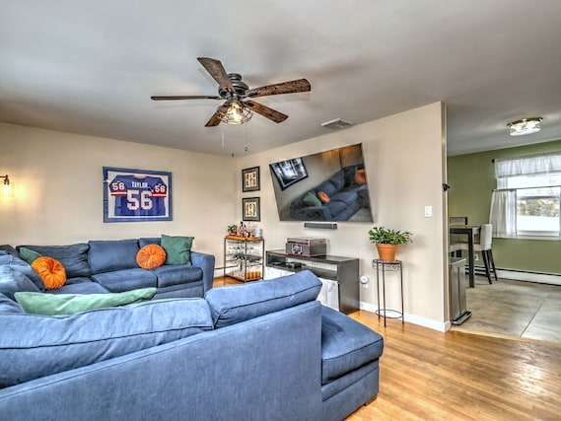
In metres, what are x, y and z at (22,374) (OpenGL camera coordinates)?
(-0.75, -0.48, -0.81)

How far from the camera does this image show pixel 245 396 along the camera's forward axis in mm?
1190

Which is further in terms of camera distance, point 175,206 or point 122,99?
point 175,206

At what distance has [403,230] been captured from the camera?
3.42m

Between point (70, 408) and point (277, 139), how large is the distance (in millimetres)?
4062

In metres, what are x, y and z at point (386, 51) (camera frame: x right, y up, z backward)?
(0.76, 1.14, -2.12)

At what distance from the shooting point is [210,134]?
13.4 ft

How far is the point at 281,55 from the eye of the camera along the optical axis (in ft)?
6.95

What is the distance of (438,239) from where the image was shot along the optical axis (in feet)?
10.2

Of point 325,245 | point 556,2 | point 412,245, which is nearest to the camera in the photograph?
point 556,2

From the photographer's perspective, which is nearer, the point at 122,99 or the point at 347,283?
the point at 122,99

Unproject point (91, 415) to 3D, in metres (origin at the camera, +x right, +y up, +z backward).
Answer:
(-0.57, -0.62, -0.85)

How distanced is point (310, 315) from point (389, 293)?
243cm

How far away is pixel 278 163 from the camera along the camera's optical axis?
4.65m

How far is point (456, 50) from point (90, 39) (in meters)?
2.55

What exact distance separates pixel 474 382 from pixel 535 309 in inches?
94.5

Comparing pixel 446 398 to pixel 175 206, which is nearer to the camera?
pixel 446 398

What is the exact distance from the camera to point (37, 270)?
2734 millimetres

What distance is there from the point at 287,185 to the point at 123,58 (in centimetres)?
293

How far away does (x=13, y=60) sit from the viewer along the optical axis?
2074mm

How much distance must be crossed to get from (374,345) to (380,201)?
2.19 m

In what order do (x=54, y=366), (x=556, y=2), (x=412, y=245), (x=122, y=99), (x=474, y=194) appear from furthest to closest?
1. (x=474, y=194)
2. (x=412, y=245)
3. (x=122, y=99)
4. (x=556, y=2)
5. (x=54, y=366)

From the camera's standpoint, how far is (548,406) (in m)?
1.87
